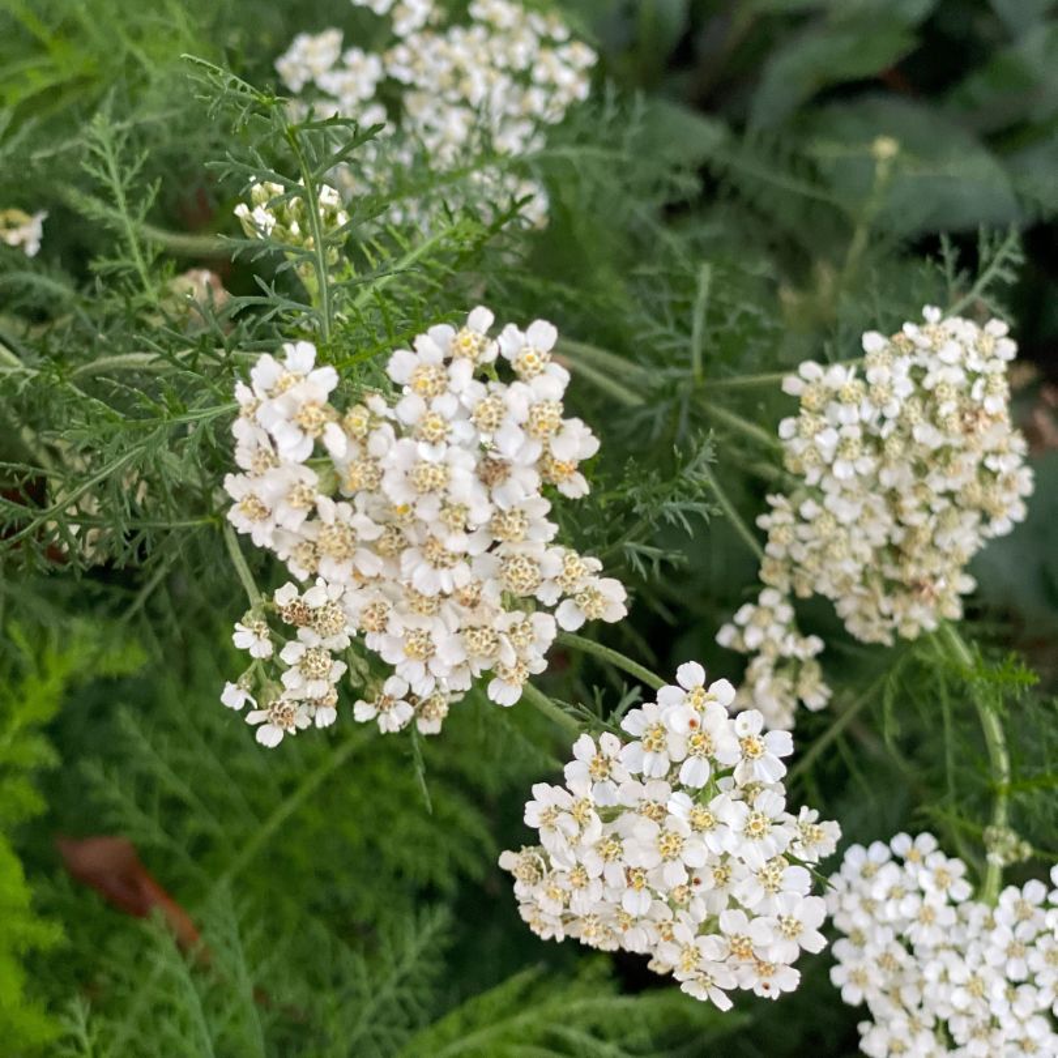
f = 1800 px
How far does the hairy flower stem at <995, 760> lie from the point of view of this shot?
286 millimetres

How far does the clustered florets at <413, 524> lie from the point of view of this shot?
213 millimetres

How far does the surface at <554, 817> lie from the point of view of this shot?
229 millimetres

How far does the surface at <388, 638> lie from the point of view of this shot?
220 millimetres

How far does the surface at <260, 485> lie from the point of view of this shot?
212 millimetres

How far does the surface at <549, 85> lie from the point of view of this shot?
367 millimetres

